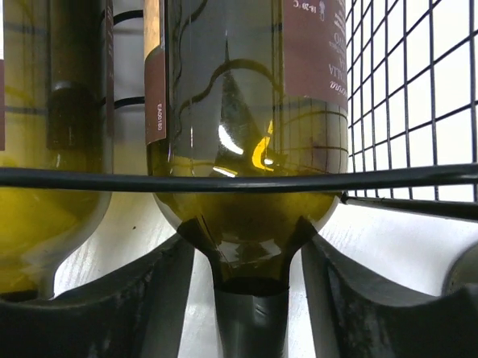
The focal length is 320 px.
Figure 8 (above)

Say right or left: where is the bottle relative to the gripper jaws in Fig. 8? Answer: left
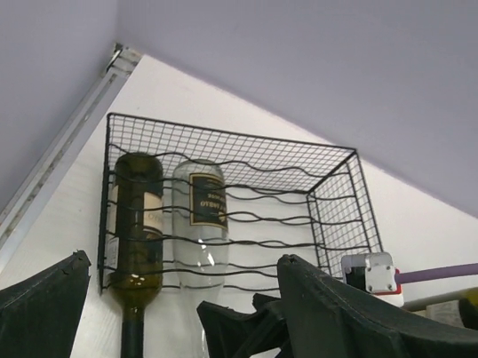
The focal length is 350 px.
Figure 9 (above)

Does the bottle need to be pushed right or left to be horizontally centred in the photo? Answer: right
